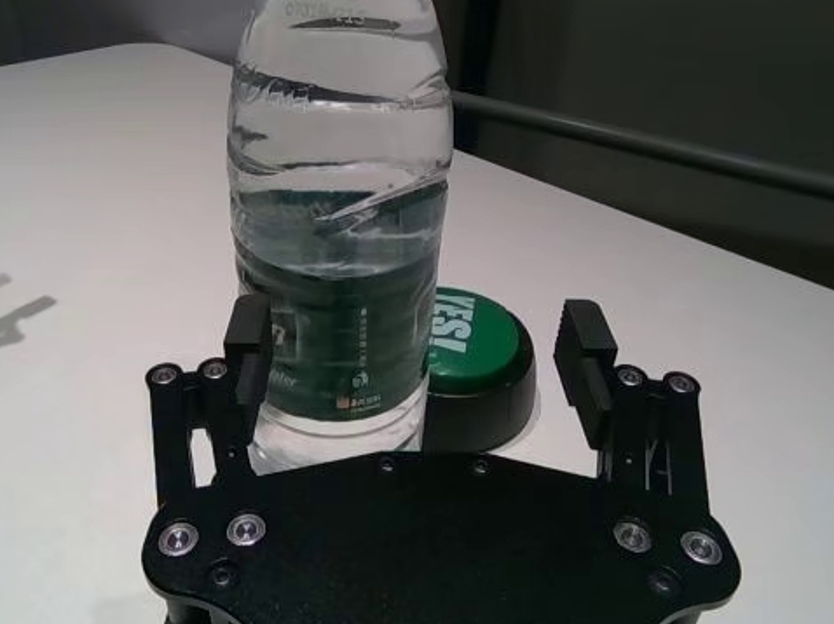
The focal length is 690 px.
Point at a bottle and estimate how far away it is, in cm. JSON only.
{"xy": [342, 156], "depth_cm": 16.8}
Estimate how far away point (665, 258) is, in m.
0.45
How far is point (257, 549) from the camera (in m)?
0.10
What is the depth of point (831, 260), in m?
0.82
